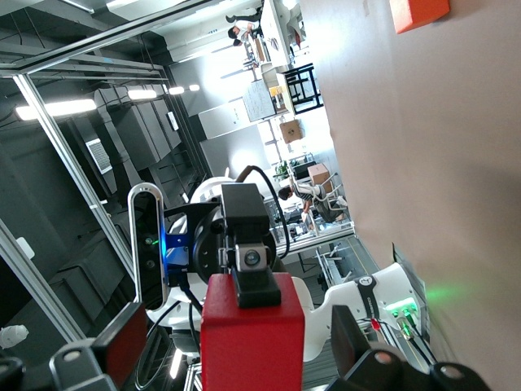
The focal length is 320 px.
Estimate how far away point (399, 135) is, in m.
0.661
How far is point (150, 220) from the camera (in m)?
0.285
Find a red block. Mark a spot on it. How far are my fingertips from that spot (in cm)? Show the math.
Where the fingertips would meet: at (241, 311), depth ≈ 16.4 cm
Red block: at (252, 346), depth ≈ 15.5 cm
Ahead = object depth − fingertip depth = 15.5 − 16.4 = -0.9 cm
Right of the fingertips ≈ 0.6 cm
Down from the fingertips ≈ 1.4 cm
Straight-line distance = √(ahead² + right² + down²) = √((-0.9)² + 0.6² + 1.4²) = 1.8 cm
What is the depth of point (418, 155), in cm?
59.8
